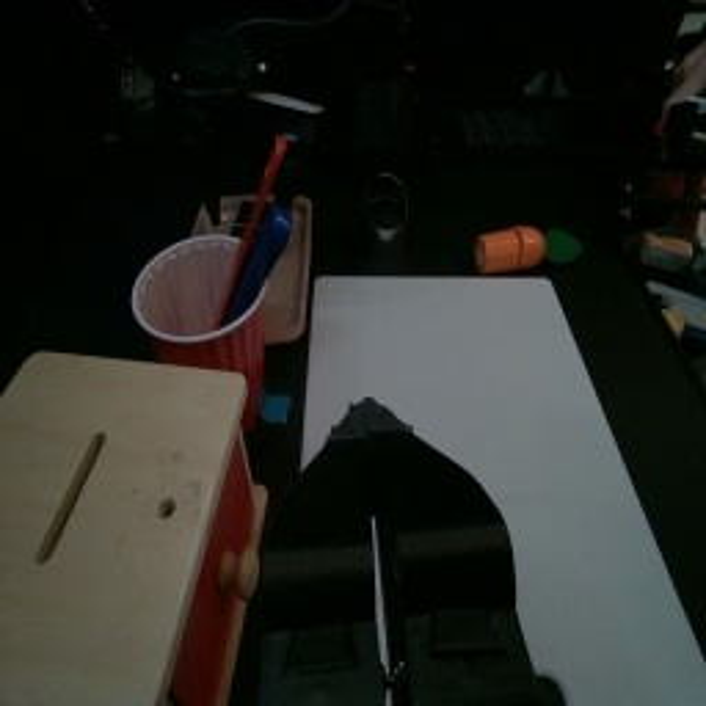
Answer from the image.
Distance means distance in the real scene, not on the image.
**Question:** What distance is there between the point at x=31, y=439 and the point at x=547, y=279? Round it.
**Answer:** About 19 in.

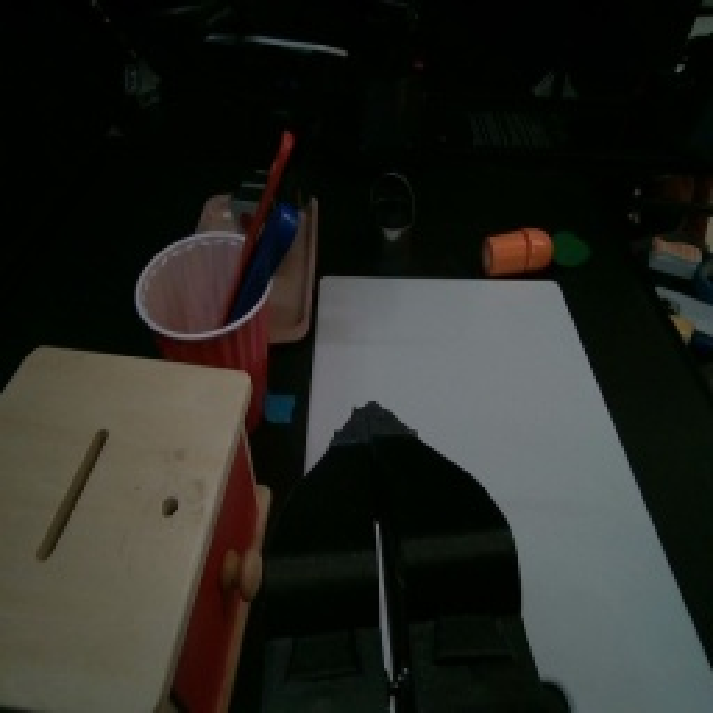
**Question:** What distance is there between the point at x=135, y=62 and the point at x=90, y=505? Round it.
**Answer:** About 28 in.

